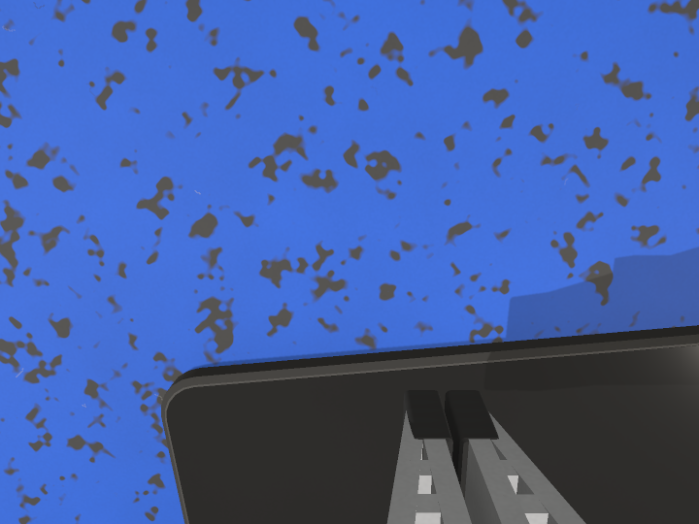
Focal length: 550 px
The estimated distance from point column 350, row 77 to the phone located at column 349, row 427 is 8 centimetres.
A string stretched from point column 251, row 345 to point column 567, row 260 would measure 8 centimetres.
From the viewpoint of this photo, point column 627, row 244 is 13 centimetres away.
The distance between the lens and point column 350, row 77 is 12 centimetres.
